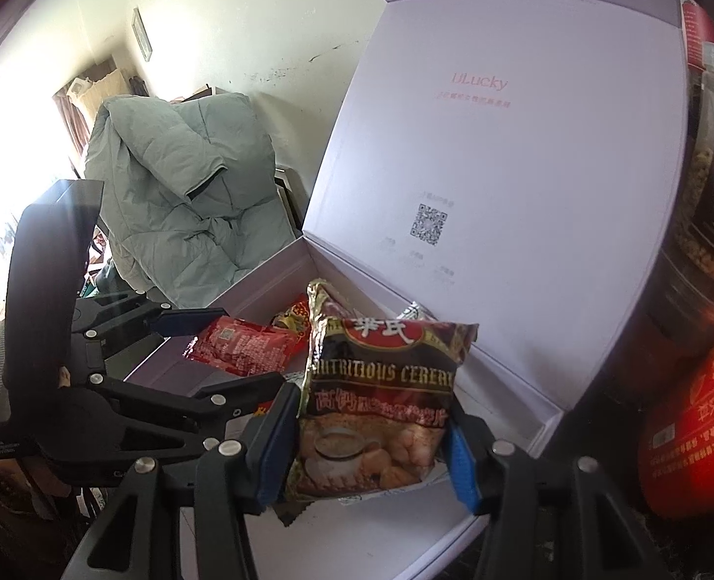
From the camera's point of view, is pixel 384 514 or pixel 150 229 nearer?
pixel 384 514

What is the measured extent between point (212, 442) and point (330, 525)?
0.326ft

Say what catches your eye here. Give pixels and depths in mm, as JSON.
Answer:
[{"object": "cereal packet", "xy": [378, 403], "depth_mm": 96}]

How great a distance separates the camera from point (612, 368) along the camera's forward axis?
0.140m

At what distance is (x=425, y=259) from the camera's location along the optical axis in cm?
16.1

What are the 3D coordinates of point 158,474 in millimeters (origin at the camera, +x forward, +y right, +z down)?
(59, -56, 50)

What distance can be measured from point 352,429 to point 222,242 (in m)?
0.691

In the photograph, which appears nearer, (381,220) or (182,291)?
(381,220)

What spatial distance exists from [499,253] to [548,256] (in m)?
0.025

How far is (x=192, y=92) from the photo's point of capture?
94.5 cm

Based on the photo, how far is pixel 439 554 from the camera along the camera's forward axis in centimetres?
9.3

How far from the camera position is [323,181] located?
0.724ft

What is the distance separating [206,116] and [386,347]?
0.799 m

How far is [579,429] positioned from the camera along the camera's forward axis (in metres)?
0.143

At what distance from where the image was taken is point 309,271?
0.847 ft

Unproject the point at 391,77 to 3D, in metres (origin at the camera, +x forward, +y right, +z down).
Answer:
(0.169, 0.022, -0.146)

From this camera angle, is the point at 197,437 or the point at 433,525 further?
the point at 433,525

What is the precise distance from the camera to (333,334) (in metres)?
0.106
